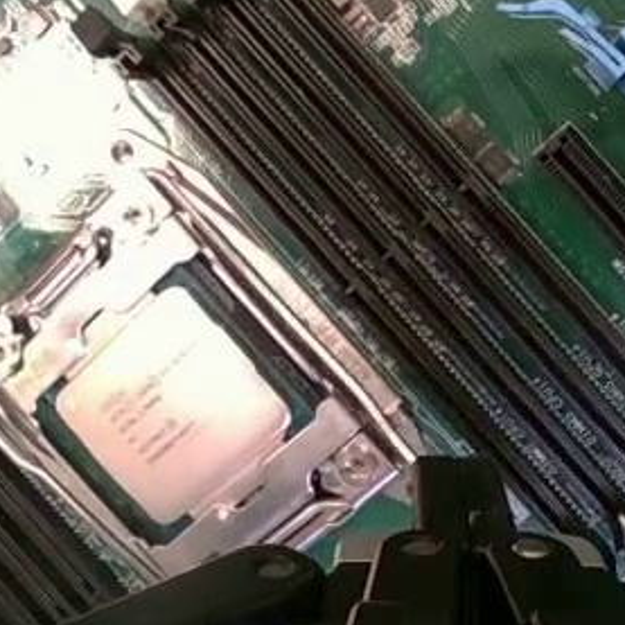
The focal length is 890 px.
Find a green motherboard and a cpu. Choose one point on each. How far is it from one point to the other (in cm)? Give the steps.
Green motherboard: at (405, 1), depth ~ 17.1 cm
Cpu: at (168, 395), depth ~ 18.6 cm
Gap in the image plane ~ 9.3 cm
Depth gap = 18.6 - 17.1 = 1.5 cm
Distance = sqrt(gap in the image plane**2 + depth gap**2) = sqrt(9.3**2 + 1.5**2) = 9.4 cm
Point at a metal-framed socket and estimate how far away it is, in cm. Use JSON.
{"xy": [21, 350], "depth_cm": 19.4}
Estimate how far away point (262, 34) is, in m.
0.17
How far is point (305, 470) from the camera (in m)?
0.18
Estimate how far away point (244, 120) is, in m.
0.18
